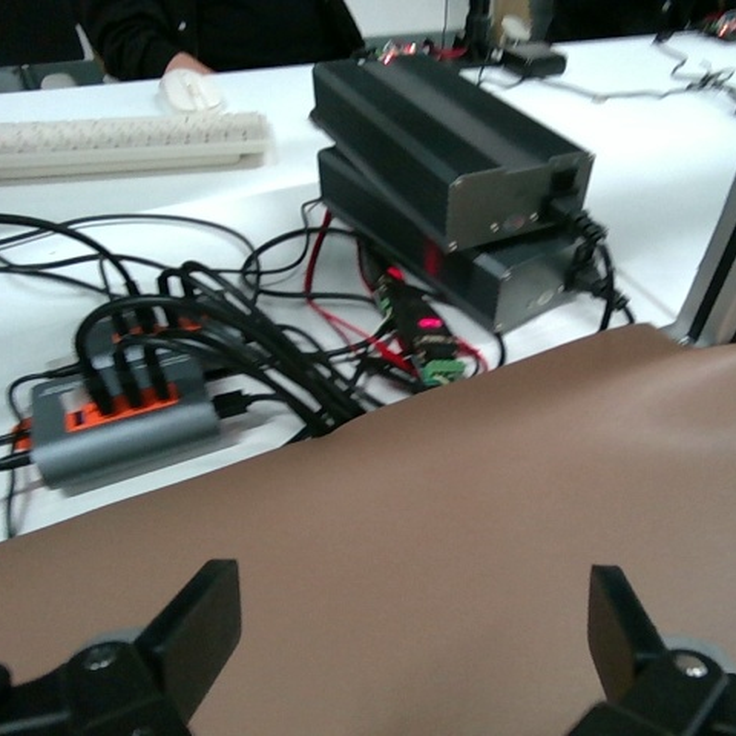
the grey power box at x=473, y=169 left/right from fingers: 2.3 centimeters to the right
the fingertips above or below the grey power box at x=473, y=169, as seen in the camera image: below
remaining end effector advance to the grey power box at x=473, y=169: 24.3 centimeters
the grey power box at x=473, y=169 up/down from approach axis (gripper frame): 17.7 centimeters up
